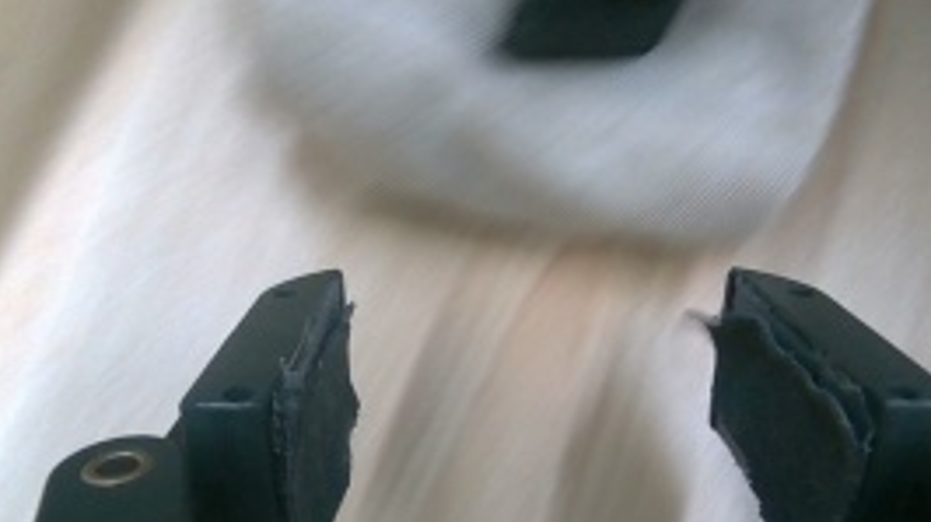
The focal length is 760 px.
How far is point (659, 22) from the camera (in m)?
0.13
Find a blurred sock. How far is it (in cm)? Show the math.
Position in the image: (439, 78)
Edge pixels: (264, 84), (845, 84)
Size in the image = 845 - 264 = 581 px
Real size: about 10.7 cm
Distance from the camera = focal length * real size / size in the image = 760 * 10.7 / 581 = 14.0 cm
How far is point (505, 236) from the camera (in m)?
0.13
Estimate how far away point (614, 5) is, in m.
0.12
